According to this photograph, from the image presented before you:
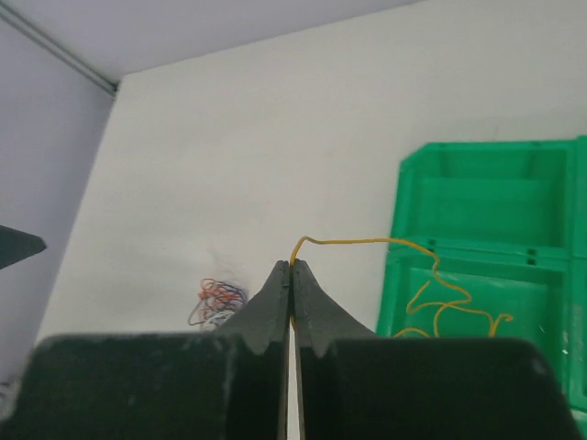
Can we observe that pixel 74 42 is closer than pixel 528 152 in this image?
No

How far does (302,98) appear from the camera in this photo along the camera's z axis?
2.000 ft

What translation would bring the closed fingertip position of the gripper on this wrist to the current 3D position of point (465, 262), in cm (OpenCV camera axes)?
(17.5, 2.1, 21.3)

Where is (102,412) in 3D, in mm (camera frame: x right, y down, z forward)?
(-16, 16, 29)

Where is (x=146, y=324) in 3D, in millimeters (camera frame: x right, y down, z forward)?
(-253, 169, 607)

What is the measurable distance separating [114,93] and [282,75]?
1.748ft

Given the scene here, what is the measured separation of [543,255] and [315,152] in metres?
0.339

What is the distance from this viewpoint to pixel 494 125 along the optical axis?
0.456 m

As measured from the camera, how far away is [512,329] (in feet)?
1.245

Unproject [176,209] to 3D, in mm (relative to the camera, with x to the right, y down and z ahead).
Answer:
(-218, -29, 660)

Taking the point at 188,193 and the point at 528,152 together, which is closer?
the point at 528,152

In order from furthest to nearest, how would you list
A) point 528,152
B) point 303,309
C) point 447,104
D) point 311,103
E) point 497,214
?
point 311,103
point 447,104
point 497,214
point 528,152
point 303,309

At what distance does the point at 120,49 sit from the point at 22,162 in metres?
0.325

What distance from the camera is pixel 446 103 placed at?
0.494 m

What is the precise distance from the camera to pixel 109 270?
2.263 feet

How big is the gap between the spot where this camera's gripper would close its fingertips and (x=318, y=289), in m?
0.041

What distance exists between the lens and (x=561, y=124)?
423mm

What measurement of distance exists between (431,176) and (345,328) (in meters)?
0.420

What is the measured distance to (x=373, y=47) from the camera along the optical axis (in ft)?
1.889

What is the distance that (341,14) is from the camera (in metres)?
0.612

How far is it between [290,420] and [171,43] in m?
0.823

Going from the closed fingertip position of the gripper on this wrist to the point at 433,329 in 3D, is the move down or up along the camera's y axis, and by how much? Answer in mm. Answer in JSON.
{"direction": "down", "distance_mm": 104}

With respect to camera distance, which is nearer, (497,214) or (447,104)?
(497,214)

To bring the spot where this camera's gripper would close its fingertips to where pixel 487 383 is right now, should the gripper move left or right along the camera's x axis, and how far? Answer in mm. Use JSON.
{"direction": "right", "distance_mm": 18}

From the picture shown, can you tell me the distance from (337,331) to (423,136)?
0.473 m

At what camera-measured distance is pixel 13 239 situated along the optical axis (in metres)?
0.331

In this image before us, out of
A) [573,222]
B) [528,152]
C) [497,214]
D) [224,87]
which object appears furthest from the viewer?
[224,87]
